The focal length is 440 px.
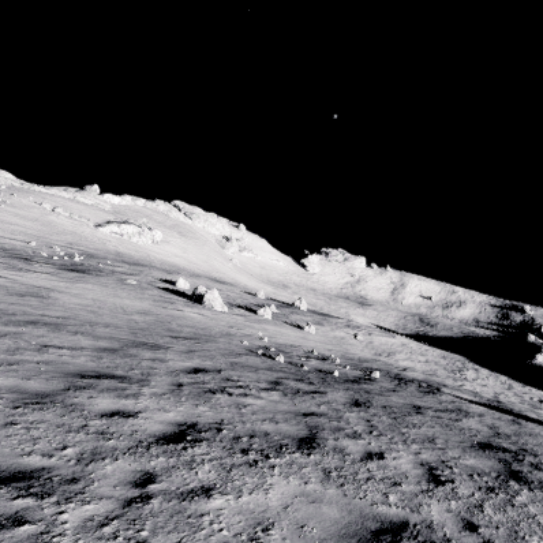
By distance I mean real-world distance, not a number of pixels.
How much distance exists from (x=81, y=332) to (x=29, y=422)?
6712mm

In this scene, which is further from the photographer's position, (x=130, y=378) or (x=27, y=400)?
(x=130, y=378)

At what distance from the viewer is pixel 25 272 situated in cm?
2289

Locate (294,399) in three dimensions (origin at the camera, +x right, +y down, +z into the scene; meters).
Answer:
(0.55, 3.00, 9.78)

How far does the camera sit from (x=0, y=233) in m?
36.8

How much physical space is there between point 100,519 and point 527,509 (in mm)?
6058

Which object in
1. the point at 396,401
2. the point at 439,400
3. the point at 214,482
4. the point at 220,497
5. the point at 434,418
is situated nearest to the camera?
the point at 220,497

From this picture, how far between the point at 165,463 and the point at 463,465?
543 centimetres

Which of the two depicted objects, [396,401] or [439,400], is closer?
[396,401]

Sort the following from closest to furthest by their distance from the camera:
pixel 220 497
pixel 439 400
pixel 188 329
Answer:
pixel 220 497 → pixel 439 400 → pixel 188 329

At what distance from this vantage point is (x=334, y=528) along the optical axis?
14.8 feet

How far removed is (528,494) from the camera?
6688 mm

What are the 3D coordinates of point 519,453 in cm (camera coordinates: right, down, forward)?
(570, 423, 919)

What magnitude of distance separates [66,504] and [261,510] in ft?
6.31

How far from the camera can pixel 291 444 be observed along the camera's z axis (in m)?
6.77

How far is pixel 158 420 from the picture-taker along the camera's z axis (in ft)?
21.7

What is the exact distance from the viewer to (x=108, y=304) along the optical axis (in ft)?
62.3

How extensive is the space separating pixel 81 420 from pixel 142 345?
239 inches

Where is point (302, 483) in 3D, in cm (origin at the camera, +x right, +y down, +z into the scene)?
(41, 281, 544)

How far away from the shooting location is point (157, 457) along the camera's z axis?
212 inches

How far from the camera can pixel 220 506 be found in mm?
4504

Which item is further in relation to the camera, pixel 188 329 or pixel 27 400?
pixel 188 329

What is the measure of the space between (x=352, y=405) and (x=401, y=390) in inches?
197
